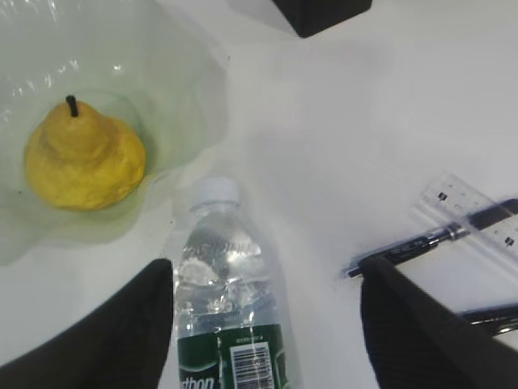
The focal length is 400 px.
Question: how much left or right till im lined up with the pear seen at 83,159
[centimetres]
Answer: Left by 10.6 cm.

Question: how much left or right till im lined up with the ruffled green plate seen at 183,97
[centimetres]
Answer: Left by 6.0 cm.

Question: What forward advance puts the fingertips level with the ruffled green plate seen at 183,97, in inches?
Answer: Approx. 7.8 in.

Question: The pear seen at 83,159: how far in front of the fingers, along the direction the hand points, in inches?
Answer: Approx. 4.8 in.

